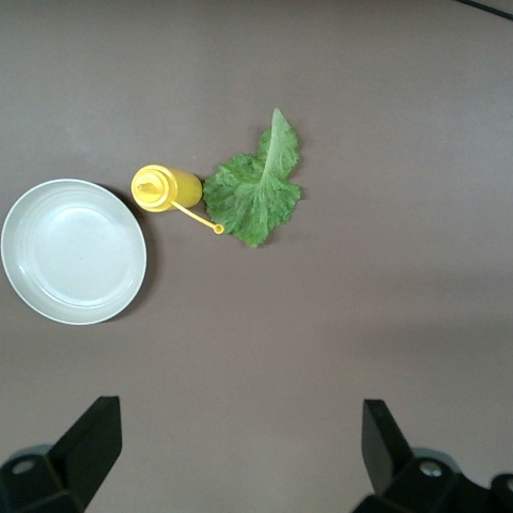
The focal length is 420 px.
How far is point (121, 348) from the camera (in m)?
0.598
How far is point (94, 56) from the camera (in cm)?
53.4
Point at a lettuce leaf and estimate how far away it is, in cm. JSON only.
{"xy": [250, 197], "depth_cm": 54.1}
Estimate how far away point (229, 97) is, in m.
0.538
